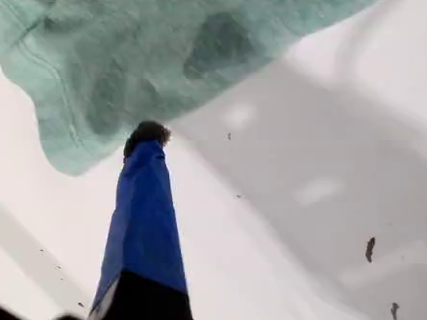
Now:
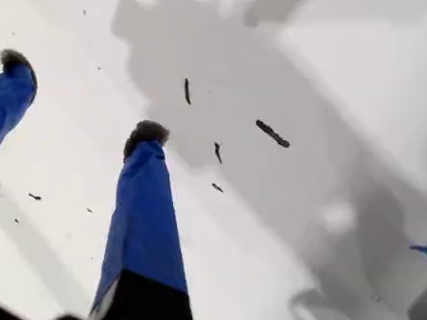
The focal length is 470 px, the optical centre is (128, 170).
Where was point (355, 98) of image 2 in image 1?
out of view
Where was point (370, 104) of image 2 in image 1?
out of view
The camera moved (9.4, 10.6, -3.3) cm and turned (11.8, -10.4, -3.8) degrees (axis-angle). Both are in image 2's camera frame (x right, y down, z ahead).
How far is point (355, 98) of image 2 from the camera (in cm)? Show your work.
Same point in image 1: out of view, so can't triangulate
Estimated depth ≈ 15.4 cm
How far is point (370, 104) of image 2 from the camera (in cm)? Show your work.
Same point in image 1: out of view, so can't triangulate
Estimated depth ≈ 15.2 cm
